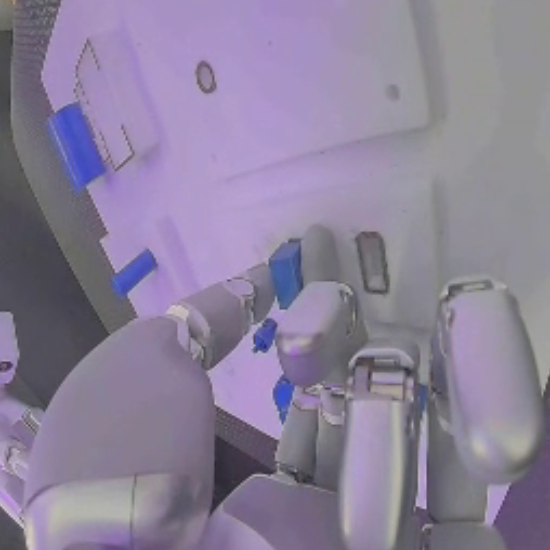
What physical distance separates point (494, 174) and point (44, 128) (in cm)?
46.2

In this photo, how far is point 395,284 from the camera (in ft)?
0.379

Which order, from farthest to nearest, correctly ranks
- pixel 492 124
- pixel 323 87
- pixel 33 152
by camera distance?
pixel 33 152 > pixel 323 87 > pixel 492 124

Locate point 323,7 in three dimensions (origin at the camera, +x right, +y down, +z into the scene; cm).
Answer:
(1.6, -7.0, 8.2)

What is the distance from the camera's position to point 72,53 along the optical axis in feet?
0.614

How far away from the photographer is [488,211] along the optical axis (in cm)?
8.6

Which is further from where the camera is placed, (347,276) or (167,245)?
(167,245)

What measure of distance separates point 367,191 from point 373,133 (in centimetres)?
1.9

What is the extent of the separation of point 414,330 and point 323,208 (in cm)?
6.1

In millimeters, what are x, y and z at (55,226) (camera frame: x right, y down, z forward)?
(-442, -89, 494)

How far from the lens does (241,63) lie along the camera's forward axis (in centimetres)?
10.9

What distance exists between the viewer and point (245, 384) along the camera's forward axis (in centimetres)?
27.4

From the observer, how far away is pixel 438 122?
8.4cm

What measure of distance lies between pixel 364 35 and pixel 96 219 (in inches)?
13.76

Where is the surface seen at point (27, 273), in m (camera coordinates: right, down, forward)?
(-0.883, -0.025, 0.826)

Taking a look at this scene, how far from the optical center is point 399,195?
3.88 inches

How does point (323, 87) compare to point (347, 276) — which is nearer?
point (323, 87)

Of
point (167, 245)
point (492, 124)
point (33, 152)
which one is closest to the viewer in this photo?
point (492, 124)

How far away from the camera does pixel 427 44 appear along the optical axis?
0.075m

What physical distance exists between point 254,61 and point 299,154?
0.115 ft

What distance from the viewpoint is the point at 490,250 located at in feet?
0.296

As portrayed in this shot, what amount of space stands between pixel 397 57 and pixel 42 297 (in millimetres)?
1205

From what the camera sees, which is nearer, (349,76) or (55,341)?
(349,76)
